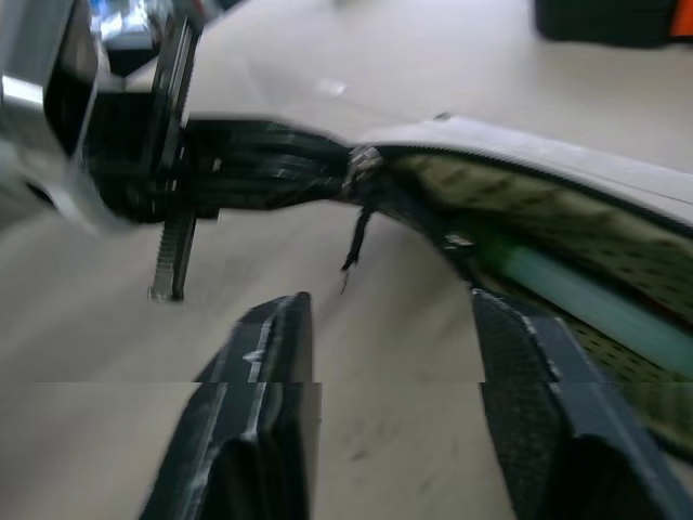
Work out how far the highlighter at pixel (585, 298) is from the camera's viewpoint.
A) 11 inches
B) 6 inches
B) 6 inches

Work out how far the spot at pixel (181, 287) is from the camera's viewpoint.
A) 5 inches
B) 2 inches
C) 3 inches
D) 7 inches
D) 7 inches

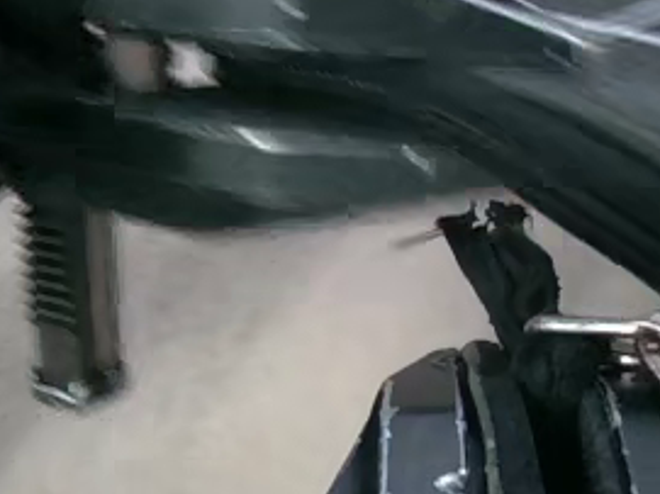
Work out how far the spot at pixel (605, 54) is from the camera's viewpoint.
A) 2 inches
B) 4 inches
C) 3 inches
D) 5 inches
B) 4 inches

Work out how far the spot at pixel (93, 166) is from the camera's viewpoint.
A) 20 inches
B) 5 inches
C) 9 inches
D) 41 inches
B) 5 inches

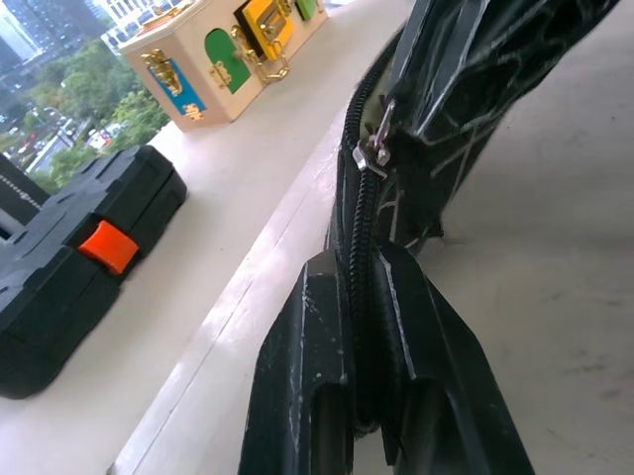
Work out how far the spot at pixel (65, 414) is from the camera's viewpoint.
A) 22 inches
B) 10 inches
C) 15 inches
B) 10 inches

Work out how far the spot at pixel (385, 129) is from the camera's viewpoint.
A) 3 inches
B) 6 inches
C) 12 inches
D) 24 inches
A) 3 inches

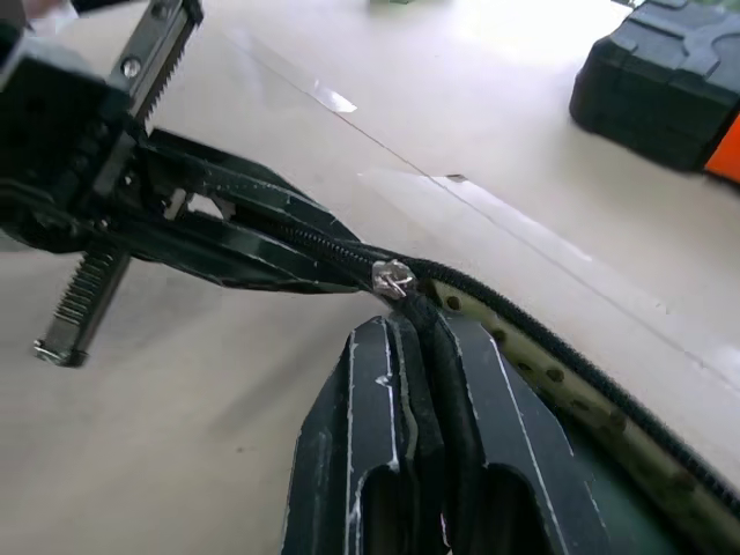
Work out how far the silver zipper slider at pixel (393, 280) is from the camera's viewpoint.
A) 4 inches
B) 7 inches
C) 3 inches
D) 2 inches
A) 4 inches

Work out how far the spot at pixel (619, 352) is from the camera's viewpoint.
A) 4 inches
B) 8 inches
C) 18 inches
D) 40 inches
B) 8 inches

